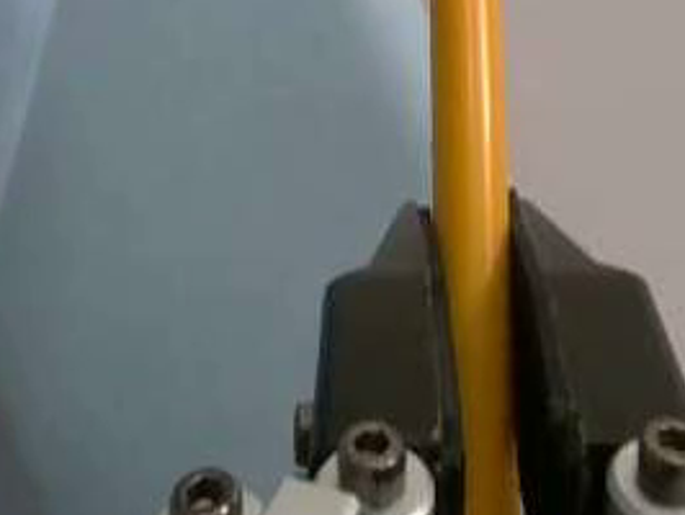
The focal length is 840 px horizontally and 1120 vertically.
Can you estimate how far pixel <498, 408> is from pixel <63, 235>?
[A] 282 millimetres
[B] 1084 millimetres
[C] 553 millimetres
C
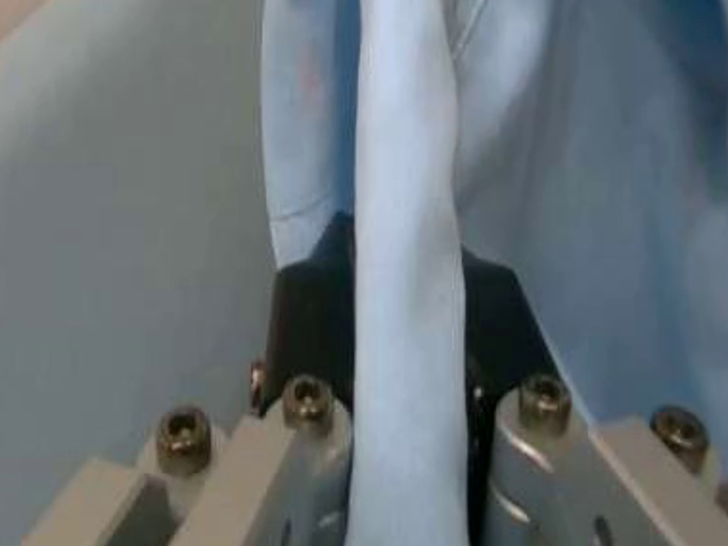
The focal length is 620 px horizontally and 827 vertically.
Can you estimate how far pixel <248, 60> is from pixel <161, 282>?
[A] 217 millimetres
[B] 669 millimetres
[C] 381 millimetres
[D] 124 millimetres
A
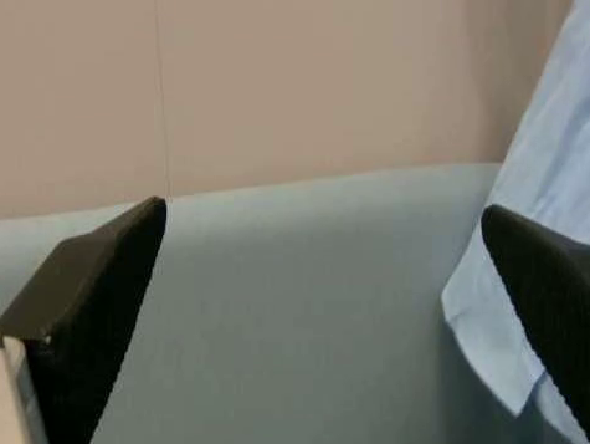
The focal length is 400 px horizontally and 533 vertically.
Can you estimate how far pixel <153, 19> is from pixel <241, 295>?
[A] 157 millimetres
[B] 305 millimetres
B
